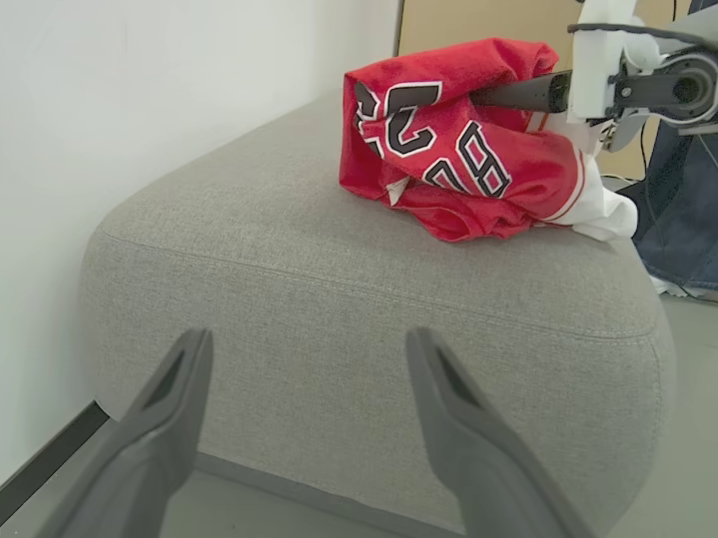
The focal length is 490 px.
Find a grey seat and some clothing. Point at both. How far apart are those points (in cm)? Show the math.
Grey seat: pixel (379, 326), depth: about 38.5 cm
Clothing: pixel (460, 154), depth: about 35.8 cm
Offset in the image plane: about 14.0 cm
Depth offset = 38.5 - 35.8 = 2.7 cm
Total distance = sqrt(offset in the image plane^2 + depth offset^2) = sqrt(14.0^2 + 2.7^2) = 14.3 cm
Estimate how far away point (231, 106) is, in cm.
79.1
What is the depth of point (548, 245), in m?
0.409
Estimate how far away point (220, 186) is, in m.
0.498
